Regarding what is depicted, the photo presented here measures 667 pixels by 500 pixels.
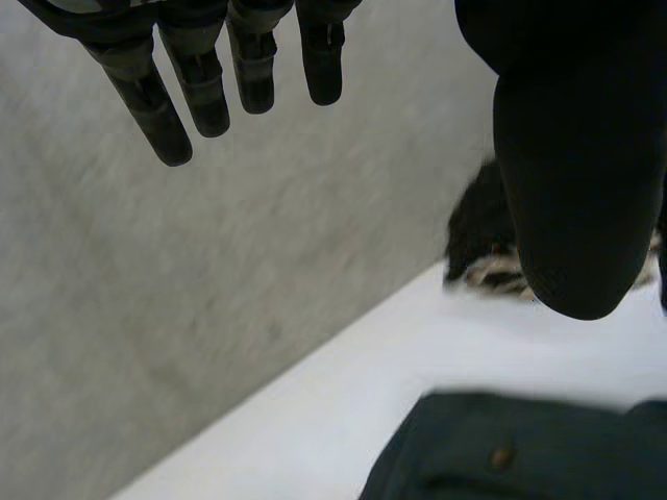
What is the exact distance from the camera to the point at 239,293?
0.674 m

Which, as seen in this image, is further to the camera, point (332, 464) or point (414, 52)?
point (414, 52)

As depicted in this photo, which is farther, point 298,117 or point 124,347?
point 298,117

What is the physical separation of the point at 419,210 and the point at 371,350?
16.14 inches

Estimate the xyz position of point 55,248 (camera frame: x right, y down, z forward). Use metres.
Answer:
(-0.369, -0.007, 0.536)

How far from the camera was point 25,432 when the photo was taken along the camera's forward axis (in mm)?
501

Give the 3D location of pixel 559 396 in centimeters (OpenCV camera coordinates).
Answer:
(20.5, 13.1, 37.1)

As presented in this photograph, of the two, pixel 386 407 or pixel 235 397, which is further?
pixel 235 397

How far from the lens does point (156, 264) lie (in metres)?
0.605

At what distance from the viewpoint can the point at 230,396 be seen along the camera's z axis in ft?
2.133

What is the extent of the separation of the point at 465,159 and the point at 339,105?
1.300ft

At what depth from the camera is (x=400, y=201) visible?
90.2 cm

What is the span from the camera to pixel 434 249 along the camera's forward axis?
37.38 inches

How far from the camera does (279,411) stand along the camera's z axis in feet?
1.871

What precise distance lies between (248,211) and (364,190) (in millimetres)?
263

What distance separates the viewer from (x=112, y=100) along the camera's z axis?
59.1 centimetres

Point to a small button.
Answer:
(501, 456)

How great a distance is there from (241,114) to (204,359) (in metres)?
0.414
